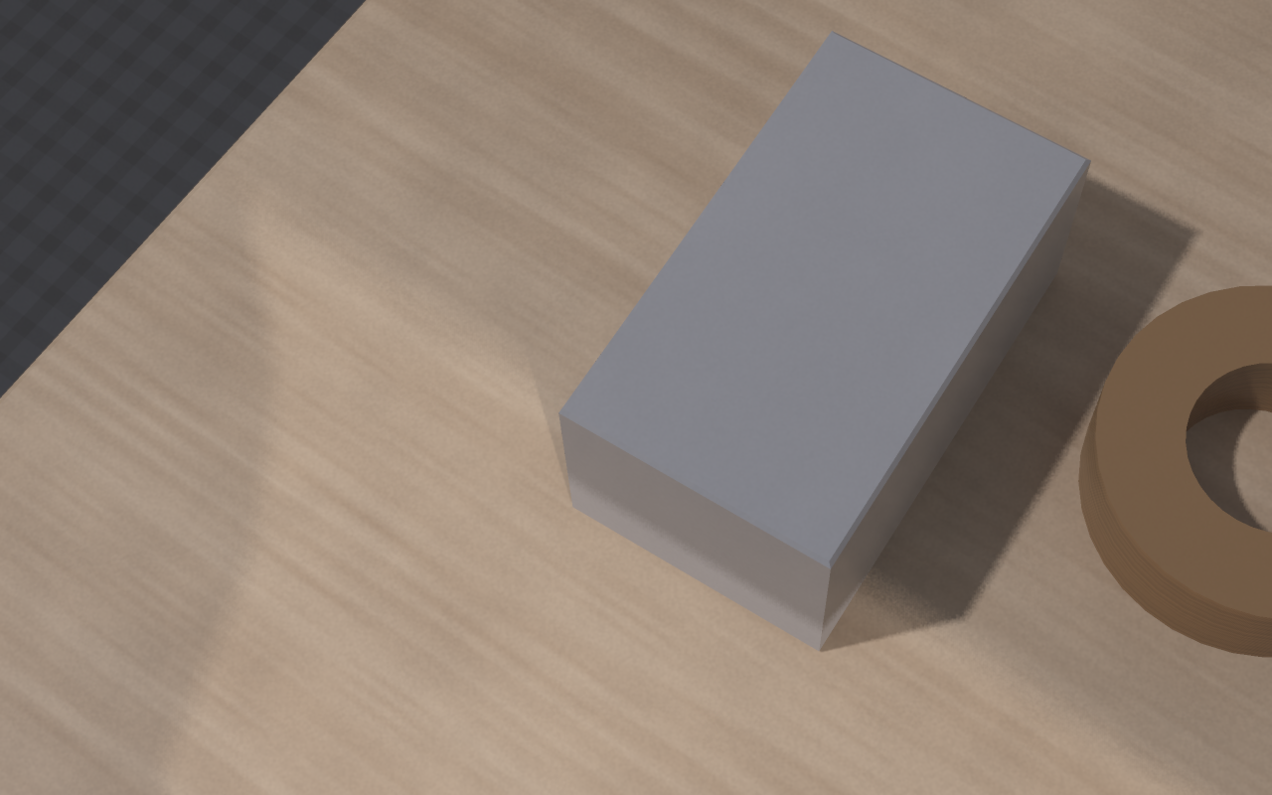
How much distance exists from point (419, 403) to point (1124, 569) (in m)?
0.13

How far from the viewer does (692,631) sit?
37.9cm

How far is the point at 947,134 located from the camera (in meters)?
0.37

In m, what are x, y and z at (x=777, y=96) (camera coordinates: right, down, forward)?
(0.028, -0.059, 0.425)

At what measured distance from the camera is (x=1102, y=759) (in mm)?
367

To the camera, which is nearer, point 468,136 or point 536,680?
point 536,680

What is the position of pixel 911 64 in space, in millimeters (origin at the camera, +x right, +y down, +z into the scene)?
(54, -66, 428)

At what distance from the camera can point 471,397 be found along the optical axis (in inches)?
15.72

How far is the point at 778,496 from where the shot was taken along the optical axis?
1.129ft

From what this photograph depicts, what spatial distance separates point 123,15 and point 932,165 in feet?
3.67

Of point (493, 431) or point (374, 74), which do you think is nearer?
point (493, 431)

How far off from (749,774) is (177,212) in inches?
6.12

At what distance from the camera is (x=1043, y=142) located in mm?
370

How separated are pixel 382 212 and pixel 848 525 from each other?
12.5 centimetres

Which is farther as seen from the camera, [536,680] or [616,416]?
[536,680]

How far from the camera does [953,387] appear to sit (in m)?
0.36

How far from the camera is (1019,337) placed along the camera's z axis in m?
0.40
